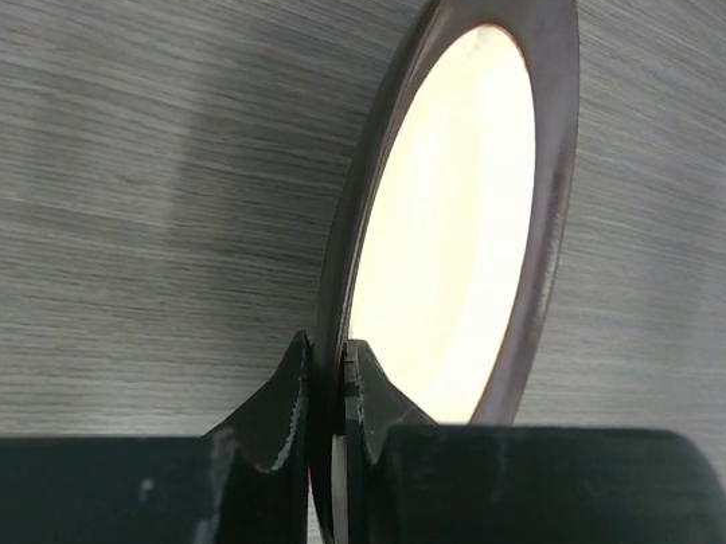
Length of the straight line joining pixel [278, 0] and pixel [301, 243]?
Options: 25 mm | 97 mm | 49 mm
97 mm
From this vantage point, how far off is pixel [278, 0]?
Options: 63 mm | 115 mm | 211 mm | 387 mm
211 mm
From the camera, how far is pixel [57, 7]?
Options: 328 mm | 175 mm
175 mm
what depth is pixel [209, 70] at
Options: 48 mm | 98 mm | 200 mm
200 mm
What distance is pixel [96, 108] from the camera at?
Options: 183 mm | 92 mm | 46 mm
183 mm
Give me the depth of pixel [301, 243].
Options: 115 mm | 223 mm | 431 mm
223 mm
